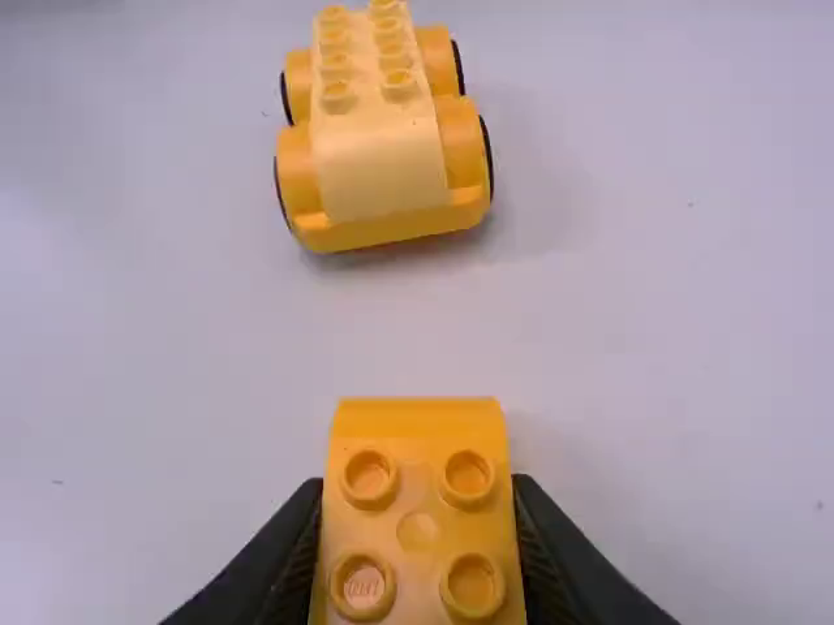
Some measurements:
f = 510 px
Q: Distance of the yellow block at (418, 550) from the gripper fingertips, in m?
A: 0.013
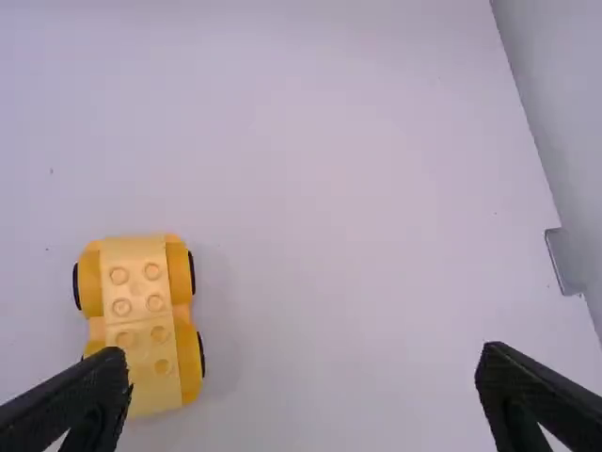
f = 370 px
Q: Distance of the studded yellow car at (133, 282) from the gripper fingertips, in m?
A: 0.125
